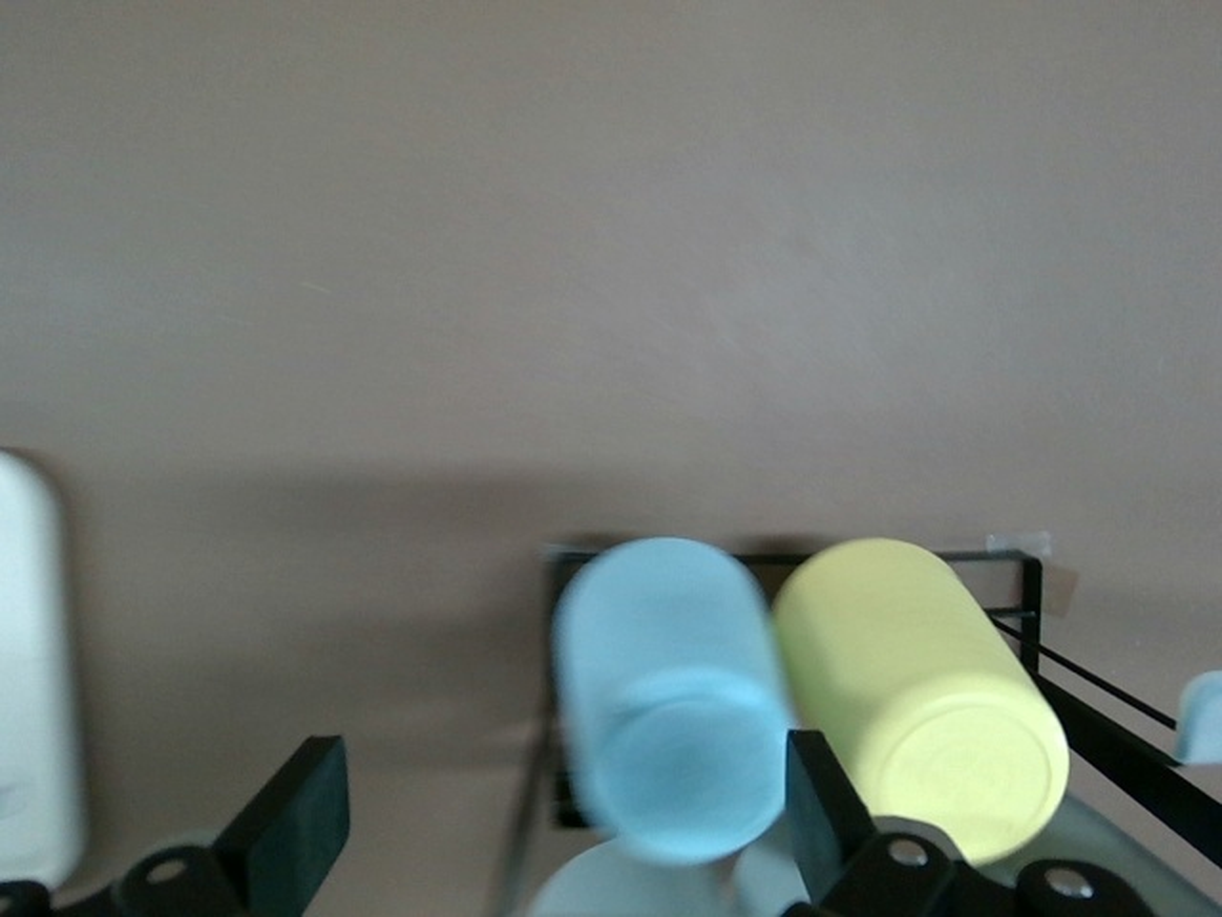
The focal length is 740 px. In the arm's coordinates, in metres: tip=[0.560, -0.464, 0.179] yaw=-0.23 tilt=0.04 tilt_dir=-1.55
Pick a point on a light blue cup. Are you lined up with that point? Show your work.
Light blue cup: pixel (669, 709)
Going straight down, the gripper lands at: (580, 649)
Offset right in the picture ≈ 0.023 m
Offset up in the picture ≈ -0.004 m
Picture right, in the arm's axes = (cos(yaw), sin(yaw)) = (cos(-0.23), sin(-0.23)) = (0.974, -0.228)
Picture up, in the arm's axes = (-sin(yaw), cos(yaw)) = (0.228, 0.974)
Move = offset right × picture right + offset up × picture up = 0.023 × (0.974, -0.228) + (-0.004) × (0.228, 0.974) = (0.021, -0.009) m
New position = tip + move = (0.560, -0.464) + (0.021, -0.009) = (0.581, -0.473) m
Distance to move = √(0.021² + (-0.009)²) = 0.023 m
Lined up (within 0.02 m)? 0.023 ≥ 0.02, so no
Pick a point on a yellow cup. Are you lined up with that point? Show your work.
Yellow cup: pixel (927, 694)
Going straight down, the gripper lands at: (580, 649)
Offset right in the picture ≈ 0.085 m
Offset up in the picture ≈ 0.004 m
Picture right, in the arm's axes = (cos(yaw), sin(yaw)) = (cos(-0.23), sin(-0.23)) = (0.974, -0.228)
Picture up, in the arm's axes = (-sin(yaw), cos(yaw)) = (0.228, 0.974)
Move = offset right × picture right + offset up × picture up = 0.085 × (0.974, -0.228) + 0.004 × (0.228, 0.974) = (0.084, -0.015) m
New position = tip + move = (0.560, -0.464) + (0.084, -0.015) = (0.644, -0.479) m
Distance to move = √(0.084² + (-0.015)²) = 0.085 m
Lined up (within 0.02 m)? 0.085 ≥ 0.02, so no
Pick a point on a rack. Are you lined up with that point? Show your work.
Rack: pixel (1016, 566)
Going straight down, the gripper lands at: (580, 649)
Offset right in the picture ≈ 0.204 m
Offset up in the picture ≈ -0.014 m (as if seen from straight overhead; perspective puts the point's pixel above the landing spot)
Picture right, in the arm's axes = (cos(yaw), sin(yaw)) = (cos(-0.23), sin(-0.23)) = (0.974, -0.228)
Picture up, in the arm's axes = (-sin(yaw), cos(yaw)) = (0.228, 0.974)
Move = offset right × picture right + offset up × picture up = 0.204 × (0.974, -0.228) + (-0.014) × (0.228, 0.974) = (0.196, -0.060) m
New position = tip + move = (0.560, -0.464) + (0.196, -0.060) = (0.756, -0.524) m
Distance to move = √(0.196² + (-0.060)²) = 0.205 m
Lined up (within 0.02 m)? 0.205 ≥ 0.02, so no
